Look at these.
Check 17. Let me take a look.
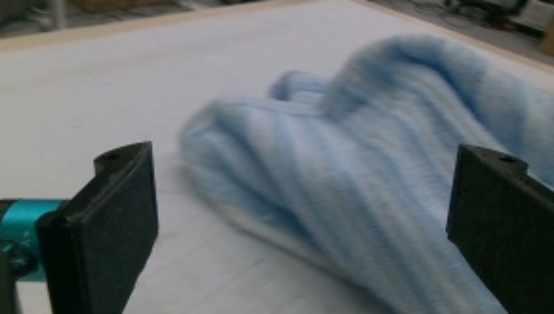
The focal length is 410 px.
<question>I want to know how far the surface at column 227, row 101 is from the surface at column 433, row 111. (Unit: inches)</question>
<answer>I'd say 4.1 inches.</answer>
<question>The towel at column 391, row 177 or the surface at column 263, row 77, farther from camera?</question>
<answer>It would be the surface at column 263, row 77.</answer>
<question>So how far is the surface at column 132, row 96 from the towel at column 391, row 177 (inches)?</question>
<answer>The distance is about 8.2 inches.</answer>
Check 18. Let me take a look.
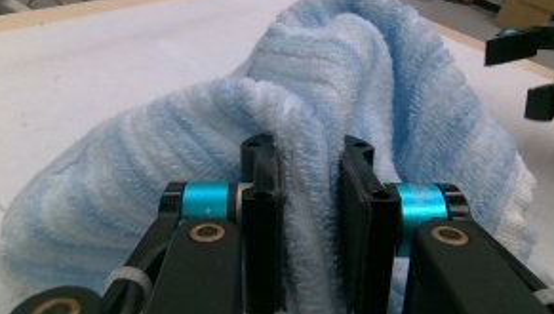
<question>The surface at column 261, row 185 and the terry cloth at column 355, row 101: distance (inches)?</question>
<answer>roughly 2.2 inches</answer>
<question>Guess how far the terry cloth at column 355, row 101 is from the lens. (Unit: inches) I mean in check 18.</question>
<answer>The terry cloth at column 355, row 101 sits about 5.0 inches away.</answer>
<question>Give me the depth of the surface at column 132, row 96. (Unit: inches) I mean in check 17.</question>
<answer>Roughly 12.0 inches.</answer>
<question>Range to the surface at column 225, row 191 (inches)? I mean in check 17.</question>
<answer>About 8.8 inches from the camera.</answer>
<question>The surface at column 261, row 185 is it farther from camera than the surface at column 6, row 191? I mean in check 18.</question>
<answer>No.</answer>
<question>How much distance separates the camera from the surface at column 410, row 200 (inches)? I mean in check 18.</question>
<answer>Maybe 3.3 inches.</answer>
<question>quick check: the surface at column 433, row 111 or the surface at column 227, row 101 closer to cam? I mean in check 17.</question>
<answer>It looks like the surface at column 433, row 111 is nearer.</answer>
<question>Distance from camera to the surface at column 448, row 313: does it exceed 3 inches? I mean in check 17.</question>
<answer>Yes.</answer>
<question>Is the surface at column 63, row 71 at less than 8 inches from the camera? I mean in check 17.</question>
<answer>No.</answer>
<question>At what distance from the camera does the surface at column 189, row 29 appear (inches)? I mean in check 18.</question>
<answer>The surface at column 189, row 29 sits about 16.2 inches away.</answer>
